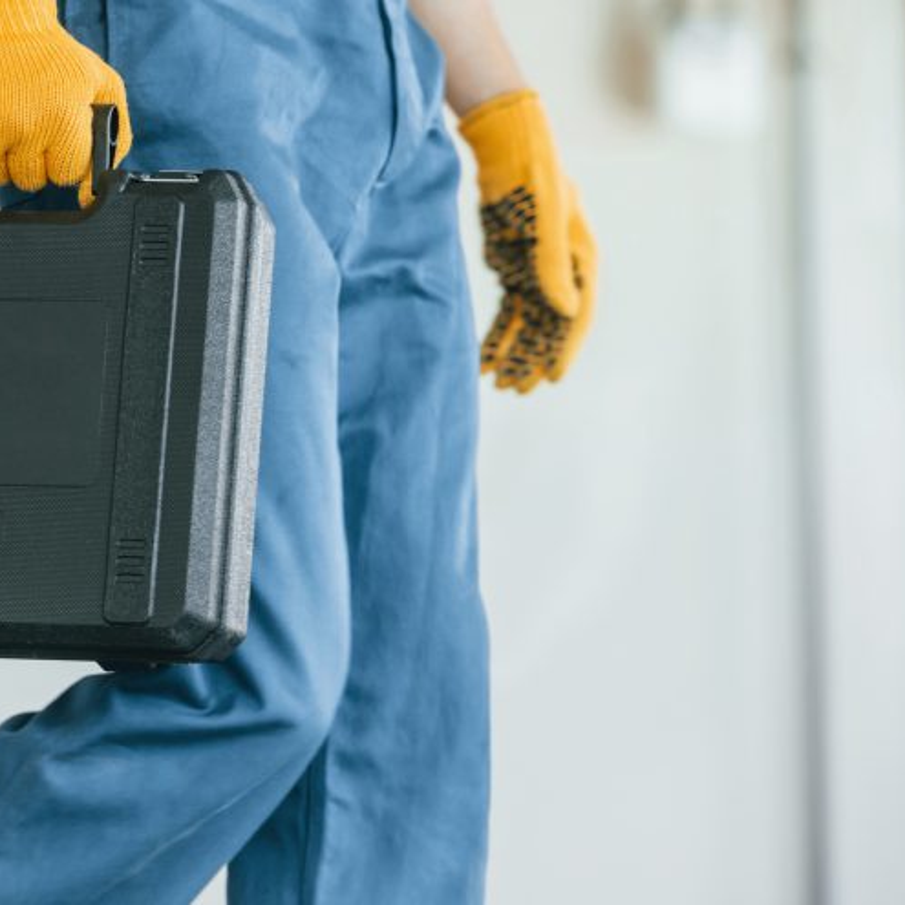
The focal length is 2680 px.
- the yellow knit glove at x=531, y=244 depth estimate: 190.0 centimeters.
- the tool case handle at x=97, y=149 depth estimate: 142.1 centimeters.
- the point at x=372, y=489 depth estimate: 164.8 centimeters.
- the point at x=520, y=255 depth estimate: 192.0 centimeters.
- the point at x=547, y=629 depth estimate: 259.9 centimeters.
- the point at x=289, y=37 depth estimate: 155.8 centimeters.
